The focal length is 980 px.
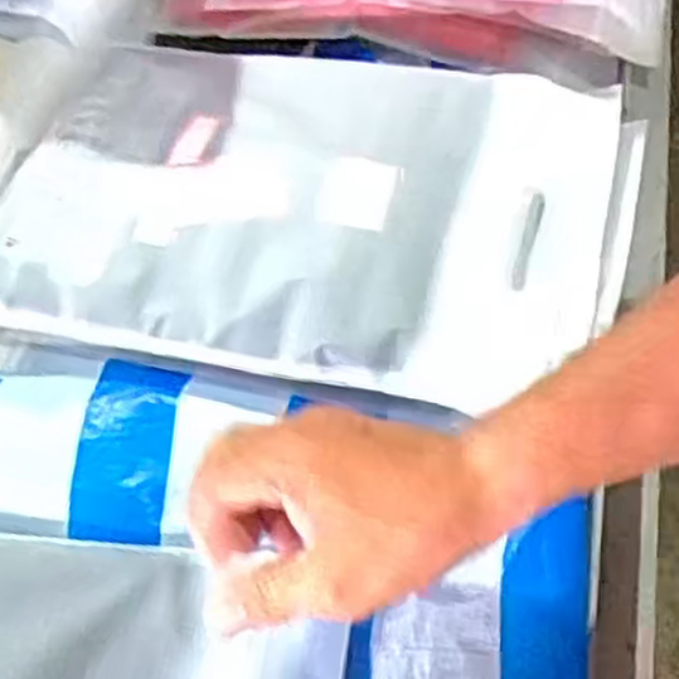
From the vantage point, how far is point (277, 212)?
582 mm

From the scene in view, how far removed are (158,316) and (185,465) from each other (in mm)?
91

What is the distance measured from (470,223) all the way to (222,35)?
283mm

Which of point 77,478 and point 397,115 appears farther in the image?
point 397,115

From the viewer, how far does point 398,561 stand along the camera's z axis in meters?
0.384

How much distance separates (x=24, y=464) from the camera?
550 millimetres

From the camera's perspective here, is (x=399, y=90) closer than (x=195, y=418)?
No

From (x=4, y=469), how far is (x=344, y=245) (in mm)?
227

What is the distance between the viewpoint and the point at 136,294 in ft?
1.889

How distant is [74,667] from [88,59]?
40.5 centimetres

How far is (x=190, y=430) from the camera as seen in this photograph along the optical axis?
544 millimetres

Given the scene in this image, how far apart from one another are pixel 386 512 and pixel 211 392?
0.212 meters

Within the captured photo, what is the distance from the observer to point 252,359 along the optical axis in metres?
0.553

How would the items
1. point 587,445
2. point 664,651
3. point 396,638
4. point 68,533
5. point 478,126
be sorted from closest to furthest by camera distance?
point 587,445 → point 396,638 → point 68,533 → point 478,126 → point 664,651

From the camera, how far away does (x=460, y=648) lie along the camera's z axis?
1.494 feet

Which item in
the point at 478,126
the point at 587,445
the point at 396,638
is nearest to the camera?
the point at 587,445

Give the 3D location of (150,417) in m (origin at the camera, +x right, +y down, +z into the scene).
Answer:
(-0.108, 0.045, 0.562)

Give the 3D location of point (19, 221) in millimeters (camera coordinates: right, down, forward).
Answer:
(-199, -74, 611)

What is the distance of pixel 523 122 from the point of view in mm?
613

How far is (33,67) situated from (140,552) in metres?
0.350

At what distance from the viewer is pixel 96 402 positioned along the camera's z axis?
566mm

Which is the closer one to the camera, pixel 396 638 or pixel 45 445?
pixel 396 638

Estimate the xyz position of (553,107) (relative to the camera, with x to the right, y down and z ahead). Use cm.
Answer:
(13.8, -14.9, 62.1)
